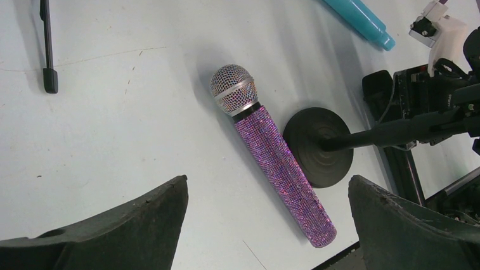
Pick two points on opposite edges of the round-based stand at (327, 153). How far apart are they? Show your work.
Physical size ≈ 10.7 cm
Edges: (302, 110), (342, 178)
Size in pixels = sqrt((342 - 302)^2 + (178 - 110)^2) = 79 px
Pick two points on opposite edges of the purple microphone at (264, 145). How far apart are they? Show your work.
Physical size ≈ 23.7 cm
Edges: (222, 67), (320, 246)
Size in pixels = sqrt((320 - 222)^2 + (246 - 67)^2) = 204 px
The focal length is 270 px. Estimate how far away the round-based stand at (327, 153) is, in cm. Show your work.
Distance = focal length * physical size / size in pixels = 270 * 10.7 / 79 = 36.6 cm
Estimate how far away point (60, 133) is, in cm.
25.2
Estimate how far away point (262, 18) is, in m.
0.364
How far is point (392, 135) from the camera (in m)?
0.256
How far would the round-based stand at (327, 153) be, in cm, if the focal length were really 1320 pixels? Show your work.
Distance = focal length * physical size / size in pixels = 1320 * 10.7 / 79 = 178.8 cm
